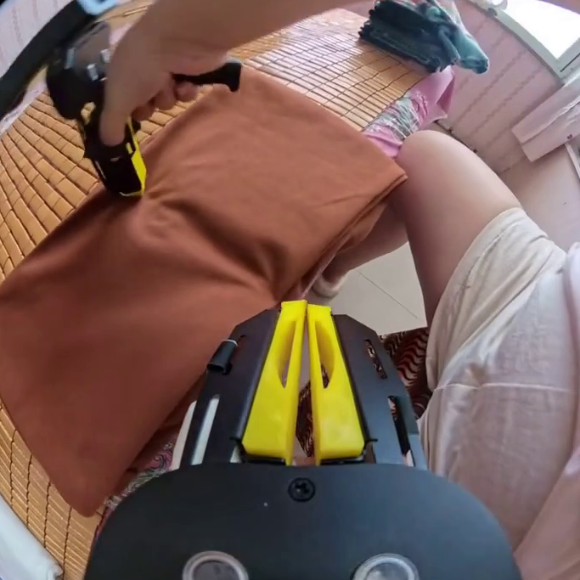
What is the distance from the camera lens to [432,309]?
0.38 metres

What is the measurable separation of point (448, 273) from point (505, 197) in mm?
184

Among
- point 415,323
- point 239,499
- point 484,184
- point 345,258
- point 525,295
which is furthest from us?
point 415,323

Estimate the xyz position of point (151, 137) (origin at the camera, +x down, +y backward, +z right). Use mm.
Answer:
(-288, -361, -267)

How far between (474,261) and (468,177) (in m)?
0.18

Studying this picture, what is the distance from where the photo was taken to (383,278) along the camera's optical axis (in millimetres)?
1178

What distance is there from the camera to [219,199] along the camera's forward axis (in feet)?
0.99

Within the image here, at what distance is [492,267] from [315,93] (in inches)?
20.72

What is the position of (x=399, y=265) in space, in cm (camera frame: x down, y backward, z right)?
(-14.2, -122.8, 60.3)

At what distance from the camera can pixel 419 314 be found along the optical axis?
1172mm

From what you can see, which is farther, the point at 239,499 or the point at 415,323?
the point at 415,323

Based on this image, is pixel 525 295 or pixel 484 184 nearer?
pixel 525 295

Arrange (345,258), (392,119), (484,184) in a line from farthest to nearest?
1. (345,258)
2. (392,119)
3. (484,184)

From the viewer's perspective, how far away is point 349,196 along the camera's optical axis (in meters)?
0.33

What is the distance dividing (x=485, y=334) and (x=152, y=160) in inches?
20.31

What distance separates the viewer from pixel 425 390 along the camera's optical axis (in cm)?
35.3

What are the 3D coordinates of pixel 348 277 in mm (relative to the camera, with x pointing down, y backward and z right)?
(-64, -1134, 284)

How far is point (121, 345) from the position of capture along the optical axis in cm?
23.1

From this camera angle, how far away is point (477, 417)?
16.8cm

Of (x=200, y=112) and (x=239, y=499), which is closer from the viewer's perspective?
(x=239, y=499)

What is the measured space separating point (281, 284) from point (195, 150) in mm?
248

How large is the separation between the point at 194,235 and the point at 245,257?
72 millimetres

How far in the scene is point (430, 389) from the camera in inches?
13.36
